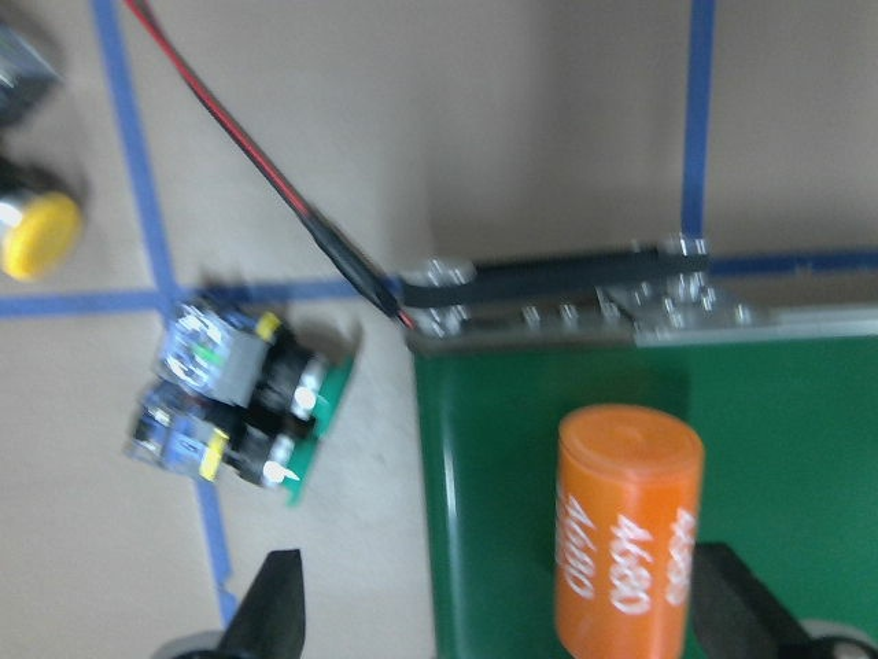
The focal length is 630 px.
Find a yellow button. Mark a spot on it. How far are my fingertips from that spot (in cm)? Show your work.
Where the fingertips would meet: at (491, 559), depth ≈ 16.0 cm
Yellow button: at (47, 232), depth ≈ 27.4 cm
Ahead = object depth - fingertip depth = 27.4 - 16.0 = 11.4 cm
Right of the fingertips ≈ -18.4 cm
Down from the fingertips ≈ -10.0 cm
Total distance = √(ahead² + right² + down²) = √(11.4² + (-18.4)² + (-10.0)²) = 23.8 cm
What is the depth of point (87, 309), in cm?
30.2
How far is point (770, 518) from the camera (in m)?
0.249
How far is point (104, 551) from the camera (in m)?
0.341
